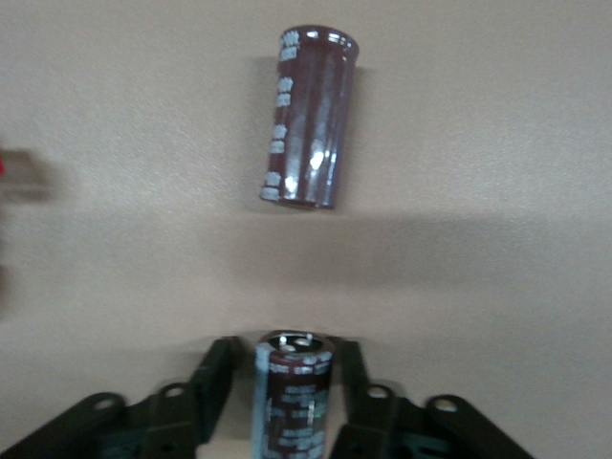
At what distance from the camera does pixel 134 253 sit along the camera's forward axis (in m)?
0.15

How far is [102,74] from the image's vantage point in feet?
0.49

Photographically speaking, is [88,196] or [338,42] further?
[88,196]

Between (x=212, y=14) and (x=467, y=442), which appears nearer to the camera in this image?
(x=467, y=442)

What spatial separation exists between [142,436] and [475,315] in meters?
0.14

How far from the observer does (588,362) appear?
0.17 m

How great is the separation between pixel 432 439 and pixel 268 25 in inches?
6.27

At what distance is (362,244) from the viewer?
158 millimetres

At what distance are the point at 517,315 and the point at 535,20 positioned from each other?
0.13m

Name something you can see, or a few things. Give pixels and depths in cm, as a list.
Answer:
- electrolytic capacitor (292, 397): 13.3 cm

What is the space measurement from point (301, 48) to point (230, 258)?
0.09 metres

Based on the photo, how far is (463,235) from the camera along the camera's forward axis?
0.16m

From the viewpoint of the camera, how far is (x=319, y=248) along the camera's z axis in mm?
158

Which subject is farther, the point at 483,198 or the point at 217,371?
the point at 483,198

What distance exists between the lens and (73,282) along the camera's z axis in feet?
0.51

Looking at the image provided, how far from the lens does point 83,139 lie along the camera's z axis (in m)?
0.15

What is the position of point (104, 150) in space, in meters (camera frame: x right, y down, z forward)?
(-0.084, -0.034, 0.151)

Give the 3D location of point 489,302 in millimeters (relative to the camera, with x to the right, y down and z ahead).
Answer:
(79, 31, 163)
